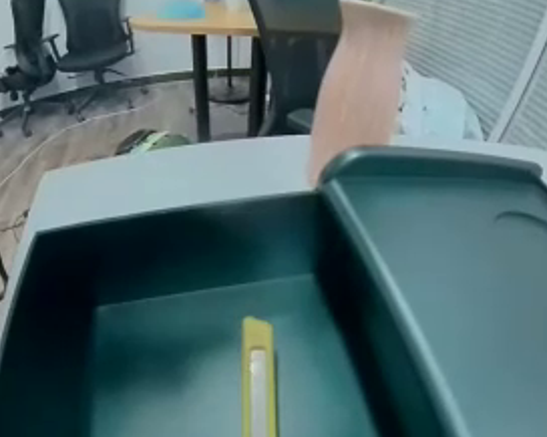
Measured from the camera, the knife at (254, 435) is 95 millimetres away.
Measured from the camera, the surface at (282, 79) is 900 millimetres away.
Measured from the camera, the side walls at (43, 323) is 94 millimetres away.
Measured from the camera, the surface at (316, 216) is 142 millimetres away.
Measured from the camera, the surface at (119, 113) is 2372 millimetres away.
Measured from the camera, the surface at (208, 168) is 261 millimetres away.
